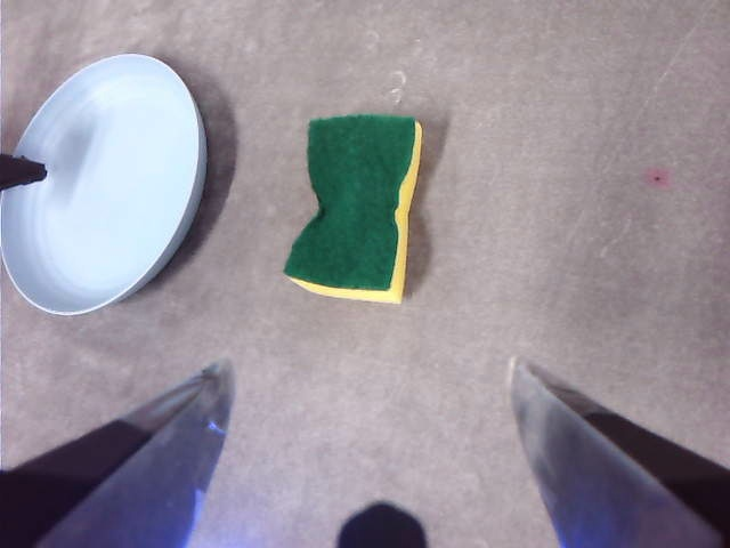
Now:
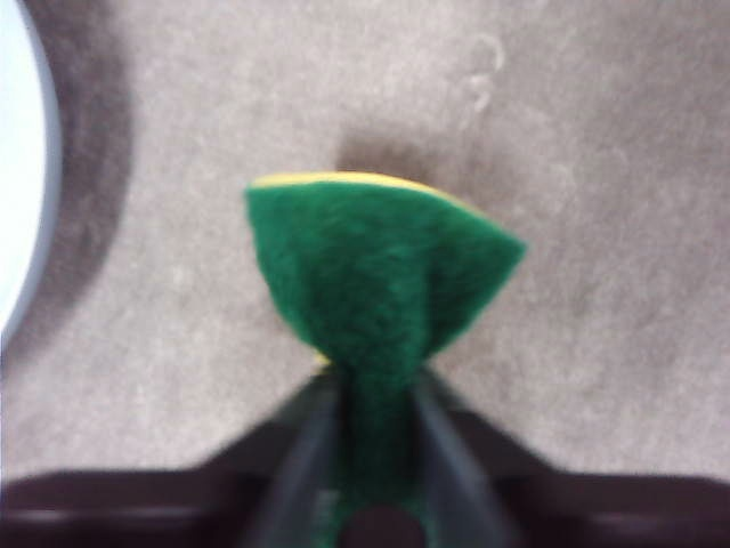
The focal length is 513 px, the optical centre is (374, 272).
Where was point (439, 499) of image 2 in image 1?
on the gripper
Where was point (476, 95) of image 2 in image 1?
[395, 97]
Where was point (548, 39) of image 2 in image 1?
[424, 65]
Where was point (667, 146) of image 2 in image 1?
[486, 95]
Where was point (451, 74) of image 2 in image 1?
[383, 91]
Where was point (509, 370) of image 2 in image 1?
[423, 219]
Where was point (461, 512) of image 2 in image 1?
on the gripper
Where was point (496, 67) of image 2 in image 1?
[402, 83]
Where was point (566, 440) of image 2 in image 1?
[457, 249]
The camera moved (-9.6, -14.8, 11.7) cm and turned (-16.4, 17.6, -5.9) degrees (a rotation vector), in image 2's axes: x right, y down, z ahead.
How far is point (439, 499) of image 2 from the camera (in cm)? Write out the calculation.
Same point in image 1: it moves with the camera, so can't triangulate
Depth: about 6.8 cm
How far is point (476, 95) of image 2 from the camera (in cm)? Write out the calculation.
Same point in image 1: (395, 97)
Lens distortion: small
With the camera's turn undone = (395, 97) rotated by (16.4, -17.6, 5.9) degrees = (254, -106)
Shift in x = 254 - 476 = -222 px
Pixels from centre = 254 - 374 = -120 px
Depth = (focal length * move right - pixels from centre * move ahead) / shift = (513 * (-9.6) - (-120) * 11.7) / (-222) = (-4924.8 - (-1404)) / (-222) = -3520.8 / (-222) = 15.9 cm
